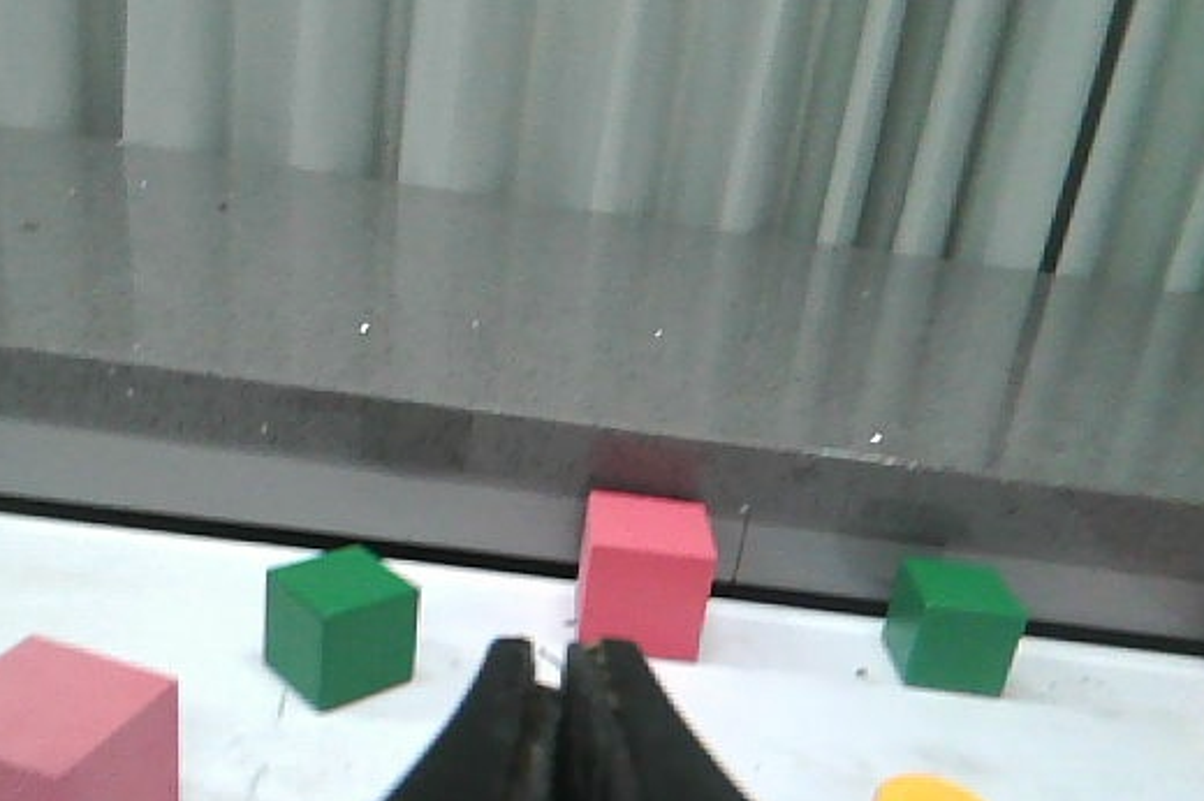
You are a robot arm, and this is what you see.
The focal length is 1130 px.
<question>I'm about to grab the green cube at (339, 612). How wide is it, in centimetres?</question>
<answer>Approx. 6.3 centimetres.</answer>
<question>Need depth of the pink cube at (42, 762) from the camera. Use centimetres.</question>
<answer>Approx. 34.0 centimetres.</answer>
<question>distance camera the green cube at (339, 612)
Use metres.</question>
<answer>Approx. 0.462 metres.</answer>
